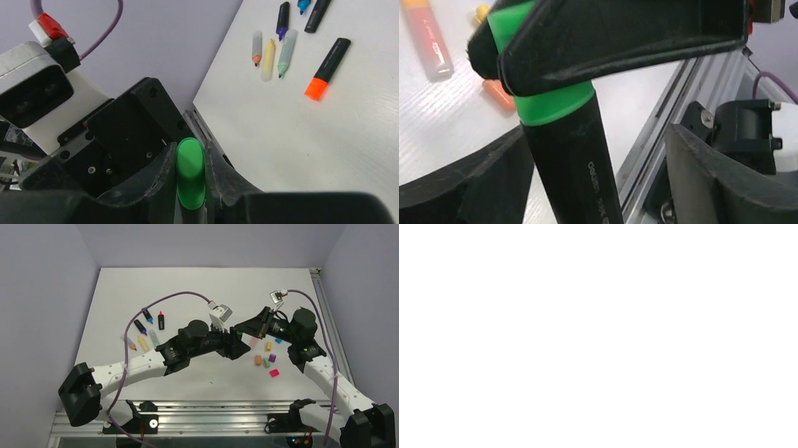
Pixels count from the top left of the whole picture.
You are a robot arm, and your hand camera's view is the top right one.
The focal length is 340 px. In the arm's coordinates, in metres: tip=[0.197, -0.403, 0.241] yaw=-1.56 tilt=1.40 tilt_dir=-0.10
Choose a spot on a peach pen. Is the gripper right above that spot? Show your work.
Peach pen: pixel (422, 22)
Going straight down, the gripper lands at: (475, 203)
Gap right in the picture ≈ -0.085 m
Gap up in the picture ≈ 0.161 m
Picture right, in the arm's axes = (cos(yaw), sin(yaw)) = (cos(-1.56), sin(-1.56)) = (0.011, -1.000)
Picture up, in the arm's axes = (-sin(yaw), cos(yaw)) = (1.000, 0.011)
Move = gap right × picture right + gap up × picture up = -0.085 × (0.011, -1.000) + 0.161 × (1.000, 0.011) = (0.160, 0.087) m
Goal = tip + move = (0.197, -0.403) + (0.160, 0.087) = (0.357, -0.316) m
Distance to move = √(0.160² + 0.087²) = 0.182 m
Lined up (within 0.02 m)? 0.182 ≥ 0.02, so no
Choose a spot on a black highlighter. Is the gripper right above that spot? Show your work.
Black highlighter: pixel (582, 200)
Going straight down, the gripper lands at: (475, 203)
Gap right in the picture ≈ -0.016 m (as if seen from straight overhead; perspective puts the point's pixel right of the landing spot)
Gap up in the picture ≈ -0.035 m
Picture right, in the arm's axes = (cos(yaw), sin(yaw)) = (cos(-1.56), sin(-1.56)) = (0.011, -1.000)
Picture up, in the arm's axes = (-sin(yaw), cos(yaw)) = (1.000, 0.011)
Move = gap right × picture right + gap up × picture up = -0.016 × (0.011, -1.000) + (-0.035) × (1.000, 0.011) = (-0.035, 0.016) m
Goal = tip + move = (0.197, -0.403) + (-0.035, 0.016) = (0.162, -0.387) m
Distance to move = √((-0.035)² + 0.016²) = 0.038 m
Lined up (within 0.02 m)? 0.038 ≥ 0.02, so no
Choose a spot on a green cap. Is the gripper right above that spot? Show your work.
Green cap: pixel (547, 99)
Going straight down, the gripper lands at: (475, 203)
Gap right in the picture ≈ -0.040 m (as if seen from straight overhead; perspective puts the point's pixel right of the landing spot)
Gap up in the picture ≈ -0.012 m (as if seen from straight overhead; perspective puts the point's pixel above the landing spot)
Picture right, in the arm's axes = (cos(yaw), sin(yaw)) = (cos(-1.56), sin(-1.56)) = (0.011, -1.000)
Picture up, in the arm's axes = (-sin(yaw), cos(yaw)) = (1.000, 0.011)
Move = gap right × picture right + gap up × picture up = -0.040 × (0.011, -1.000) + (-0.012) × (1.000, 0.011) = (-0.012, 0.040) m
Goal = tip + move = (0.197, -0.403) + (-0.012, 0.040) = (0.185, -0.363) m
Distance to move = √((-0.012)² + 0.040²) = 0.042 m
Lined up (within 0.02 m)? 0.042 ≥ 0.02, so no
